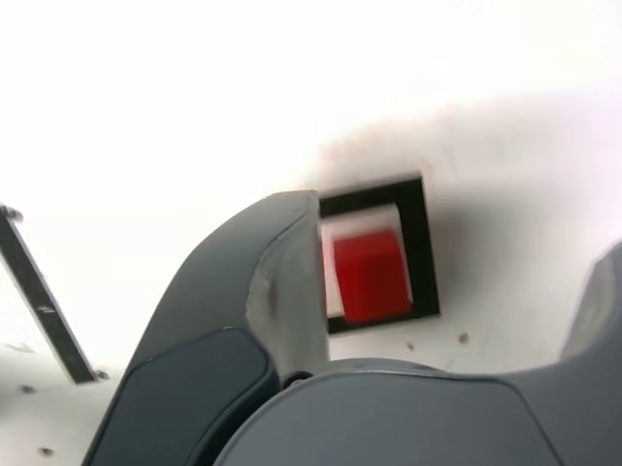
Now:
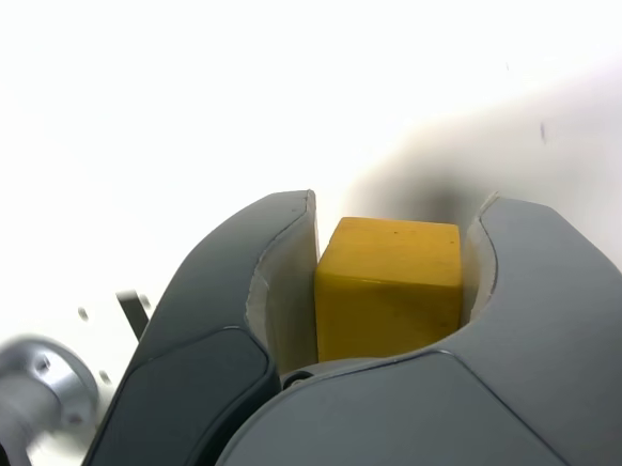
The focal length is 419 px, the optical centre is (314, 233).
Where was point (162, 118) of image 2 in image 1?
out of view
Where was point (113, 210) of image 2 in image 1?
out of view
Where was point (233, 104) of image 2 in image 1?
out of view
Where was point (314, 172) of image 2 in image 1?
[221, 33]
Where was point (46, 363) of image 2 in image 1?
out of view
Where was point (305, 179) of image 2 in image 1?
[210, 42]
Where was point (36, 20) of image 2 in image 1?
out of view
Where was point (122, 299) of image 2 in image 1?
out of view
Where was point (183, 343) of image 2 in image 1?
on the gripper
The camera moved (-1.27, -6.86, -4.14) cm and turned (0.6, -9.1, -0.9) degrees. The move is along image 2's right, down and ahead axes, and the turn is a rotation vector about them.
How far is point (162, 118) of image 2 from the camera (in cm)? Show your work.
In image 1: out of view, so can't triangulate
Estimated depth ≈ 28.3 cm
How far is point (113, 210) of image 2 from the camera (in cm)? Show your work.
In image 1: out of view, so can't triangulate
Estimated depth ≈ 31.5 cm
